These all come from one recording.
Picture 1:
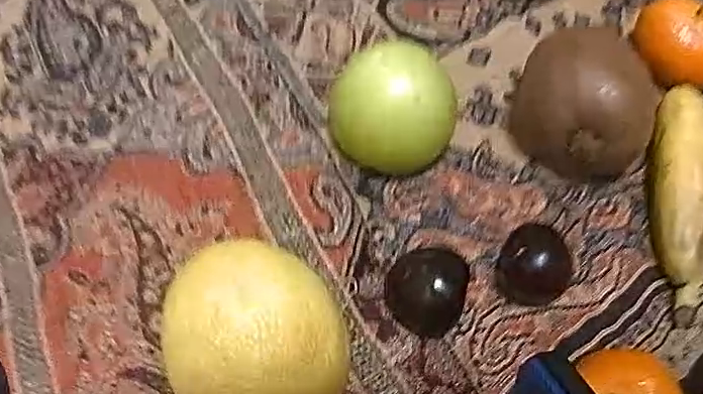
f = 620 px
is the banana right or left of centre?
Right
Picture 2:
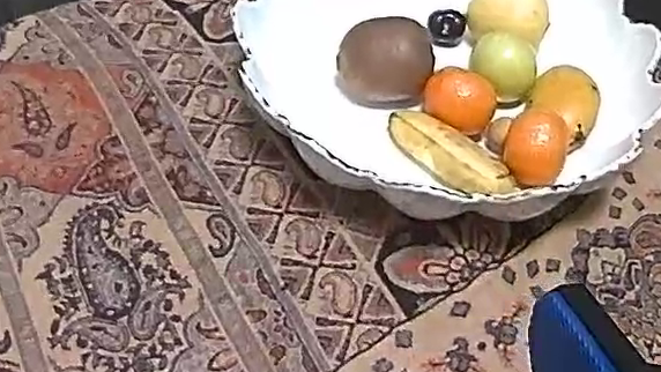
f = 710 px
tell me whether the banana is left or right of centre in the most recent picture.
Right
